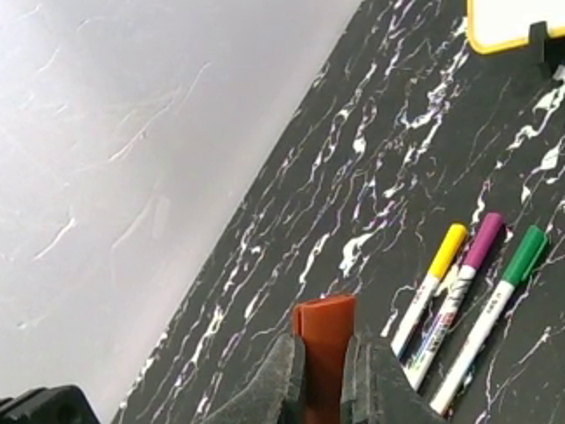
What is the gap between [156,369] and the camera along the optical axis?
735mm

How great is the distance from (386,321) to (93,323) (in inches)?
15.55

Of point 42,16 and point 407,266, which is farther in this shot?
point 42,16

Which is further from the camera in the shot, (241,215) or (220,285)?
(241,215)

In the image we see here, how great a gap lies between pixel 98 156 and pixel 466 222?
1.421ft

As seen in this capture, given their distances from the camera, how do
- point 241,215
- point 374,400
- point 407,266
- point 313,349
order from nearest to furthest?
point 374,400
point 313,349
point 407,266
point 241,215

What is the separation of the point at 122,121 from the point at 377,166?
0.988 feet

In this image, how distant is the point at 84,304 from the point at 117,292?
0.037 meters

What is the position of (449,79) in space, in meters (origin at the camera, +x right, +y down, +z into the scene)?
(0.152, -0.120, 0.620)

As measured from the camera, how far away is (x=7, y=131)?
72.5cm

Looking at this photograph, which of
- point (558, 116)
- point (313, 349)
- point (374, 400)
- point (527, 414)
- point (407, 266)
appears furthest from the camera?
point (407, 266)

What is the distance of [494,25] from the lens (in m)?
0.534

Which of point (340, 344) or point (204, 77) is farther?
point (204, 77)

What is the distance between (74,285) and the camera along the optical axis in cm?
75.8

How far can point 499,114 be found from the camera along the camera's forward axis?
533 millimetres

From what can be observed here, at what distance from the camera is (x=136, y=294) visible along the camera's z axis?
788 millimetres

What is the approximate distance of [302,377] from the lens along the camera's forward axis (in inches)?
4.49

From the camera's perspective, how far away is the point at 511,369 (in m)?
0.382

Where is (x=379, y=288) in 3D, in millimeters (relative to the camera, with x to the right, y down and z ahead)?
(75, 59, 520)

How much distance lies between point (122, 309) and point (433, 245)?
409 millimetres

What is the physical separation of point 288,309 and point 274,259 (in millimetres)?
83

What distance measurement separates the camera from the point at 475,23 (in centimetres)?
55.2

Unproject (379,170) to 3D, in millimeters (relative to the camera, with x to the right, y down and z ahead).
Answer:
(88, -37, 620)
